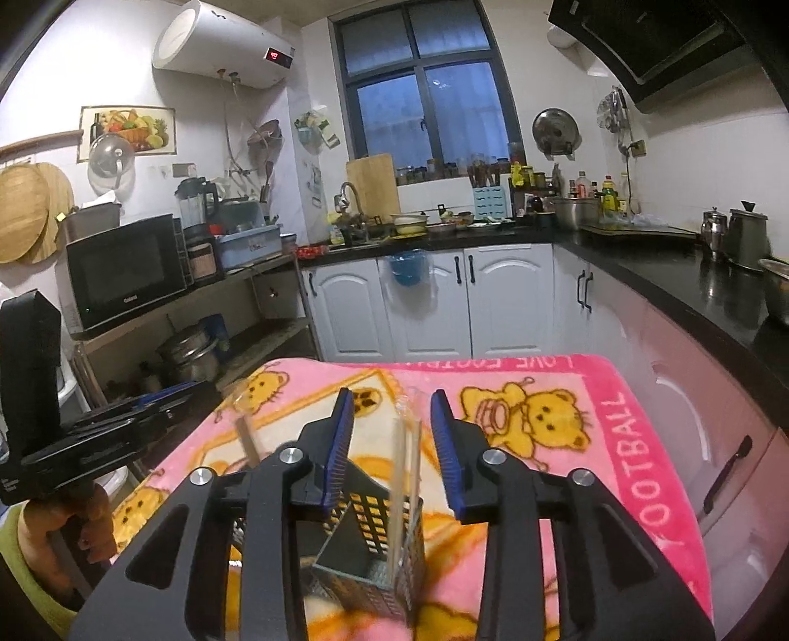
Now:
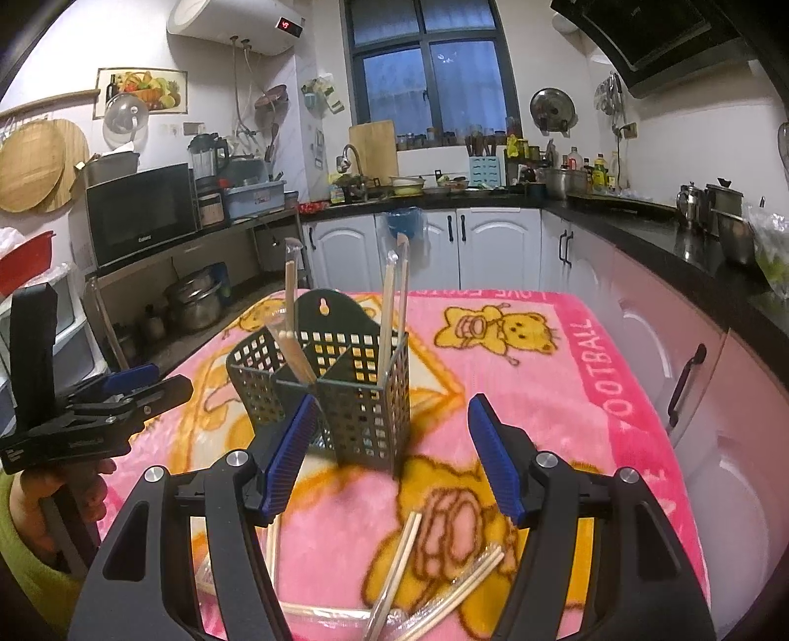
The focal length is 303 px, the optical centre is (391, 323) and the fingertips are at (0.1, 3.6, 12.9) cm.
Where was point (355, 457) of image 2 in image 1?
[364, 605]
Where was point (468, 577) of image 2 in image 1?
out of view
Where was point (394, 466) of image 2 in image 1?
[408, 618]
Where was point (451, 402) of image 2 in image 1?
[472, 532]
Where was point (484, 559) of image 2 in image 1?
out of view
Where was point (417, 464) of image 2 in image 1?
[434, 612]
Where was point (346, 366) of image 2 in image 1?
[352, 529]
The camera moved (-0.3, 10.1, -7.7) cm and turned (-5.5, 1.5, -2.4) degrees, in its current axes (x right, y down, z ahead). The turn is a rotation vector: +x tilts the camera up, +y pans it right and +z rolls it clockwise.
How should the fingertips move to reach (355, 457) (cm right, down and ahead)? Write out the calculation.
In image 1: (364, 605)
Lens distortion: too large to triangulate
Depth by eye ≈ 27.8 cm
Right of the camera ≈ -3.6 cm
Down from the camera ≈ 13.3 cm
From the fingertips = (right, down, depth) − fingertips = (-3.6, 13.3, 27.8) − (0.1, 3.6, 12.9) = (-3.7, 9.7, 14.9) cm
Between the fingers? no
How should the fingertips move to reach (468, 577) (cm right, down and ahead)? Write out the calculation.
In image 1: out of view, so can't triangulate
Depth by eye ≈ 15.9 cm
Right of the camera ≈ 5.7 cm
Down from the camera ≈ 18.7 cm
From the fingertips = (right, down, depth) − fingertips = (5.7, 18.7, 15.9) − (0.1, 3.6, 12.9) = (5.6, 15.1, 3.0) cm
Between the fingers? no
